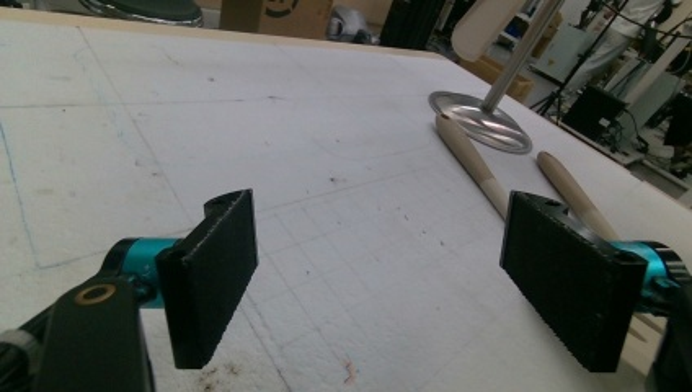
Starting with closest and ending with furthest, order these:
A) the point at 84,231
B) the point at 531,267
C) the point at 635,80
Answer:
the point at 531,267
the point at 84,231
the point at 635,80

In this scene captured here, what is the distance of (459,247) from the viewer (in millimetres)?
250

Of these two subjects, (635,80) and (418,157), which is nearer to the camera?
(418,157)

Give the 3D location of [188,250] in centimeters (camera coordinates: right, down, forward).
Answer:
(-3.0, 1.0, 6.7)

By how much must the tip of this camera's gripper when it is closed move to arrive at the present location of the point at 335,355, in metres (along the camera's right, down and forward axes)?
(-0.014, 0.065, 0.046)

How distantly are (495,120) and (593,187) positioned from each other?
14.2 cm

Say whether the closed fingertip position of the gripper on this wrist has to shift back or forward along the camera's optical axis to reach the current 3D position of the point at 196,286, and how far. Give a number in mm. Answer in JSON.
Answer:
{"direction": "back", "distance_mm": 47}

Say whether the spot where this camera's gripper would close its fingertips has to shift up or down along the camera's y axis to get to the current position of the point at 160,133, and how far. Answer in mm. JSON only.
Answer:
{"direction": "up", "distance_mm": 49}

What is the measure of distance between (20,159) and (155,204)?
0.072 m

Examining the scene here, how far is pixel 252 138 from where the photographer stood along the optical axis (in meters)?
0.268

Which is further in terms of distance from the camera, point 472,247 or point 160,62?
point 160,62

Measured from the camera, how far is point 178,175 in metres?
0.213

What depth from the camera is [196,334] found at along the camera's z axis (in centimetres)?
6.7

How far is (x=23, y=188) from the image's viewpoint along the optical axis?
172 mm

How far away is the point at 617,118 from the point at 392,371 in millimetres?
3291

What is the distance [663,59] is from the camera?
9.083ft

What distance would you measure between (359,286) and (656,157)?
3908mm

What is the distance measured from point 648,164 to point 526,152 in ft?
11.022

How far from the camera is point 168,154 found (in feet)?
0.735

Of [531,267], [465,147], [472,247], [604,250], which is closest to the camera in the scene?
[604,250]

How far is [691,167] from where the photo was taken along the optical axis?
2957 millimetres

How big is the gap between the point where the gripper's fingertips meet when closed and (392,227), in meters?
0.131

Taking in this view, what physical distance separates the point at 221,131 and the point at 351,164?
4.03 inches

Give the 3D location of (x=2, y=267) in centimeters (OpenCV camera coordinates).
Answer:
(-13.8, 2.9, 14.2)

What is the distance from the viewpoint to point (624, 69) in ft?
9.857

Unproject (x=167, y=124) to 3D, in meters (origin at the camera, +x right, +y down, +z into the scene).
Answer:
(-0.125, -0.049, 0.247)

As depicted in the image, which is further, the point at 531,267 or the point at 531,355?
the point at 531,355
